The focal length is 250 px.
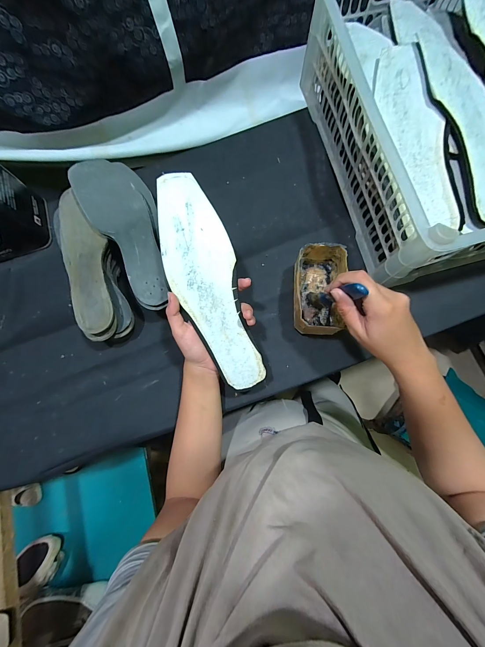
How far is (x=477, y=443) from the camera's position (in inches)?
11.18

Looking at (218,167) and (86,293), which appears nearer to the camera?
(86,293)

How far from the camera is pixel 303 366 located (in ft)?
1.297

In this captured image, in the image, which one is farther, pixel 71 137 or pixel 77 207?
pixel 71 137

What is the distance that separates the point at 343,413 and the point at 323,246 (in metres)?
0.340

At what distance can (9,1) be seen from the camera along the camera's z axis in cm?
36.4

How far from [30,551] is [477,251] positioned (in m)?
1.062

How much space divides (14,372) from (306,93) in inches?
28.38

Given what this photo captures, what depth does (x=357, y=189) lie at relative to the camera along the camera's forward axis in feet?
1.333

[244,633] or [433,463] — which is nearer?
[244,633]

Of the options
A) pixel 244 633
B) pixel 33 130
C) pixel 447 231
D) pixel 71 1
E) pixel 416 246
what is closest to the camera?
pixel 244 633

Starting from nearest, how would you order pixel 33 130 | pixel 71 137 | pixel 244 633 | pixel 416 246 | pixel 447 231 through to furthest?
pixel 244 633
pixel 447 231
pixel 416 246
pixel 33 130
pixel 71 137

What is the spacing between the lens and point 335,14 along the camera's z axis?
12.99 inches

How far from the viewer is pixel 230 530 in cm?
19.8

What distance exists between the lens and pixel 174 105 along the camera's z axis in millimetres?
597

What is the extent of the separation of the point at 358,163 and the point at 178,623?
527 millimetres

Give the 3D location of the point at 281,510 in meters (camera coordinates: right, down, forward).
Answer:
(0.032, 0.154, 0.208)

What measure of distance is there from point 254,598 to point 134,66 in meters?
0.731

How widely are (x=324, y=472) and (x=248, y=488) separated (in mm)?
70

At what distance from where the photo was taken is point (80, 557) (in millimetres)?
611

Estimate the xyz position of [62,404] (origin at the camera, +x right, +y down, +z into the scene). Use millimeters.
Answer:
(-291, 131, 410)

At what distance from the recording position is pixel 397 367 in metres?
0.275

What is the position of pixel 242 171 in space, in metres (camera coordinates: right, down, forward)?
(0.000, -0.277, 0.461)
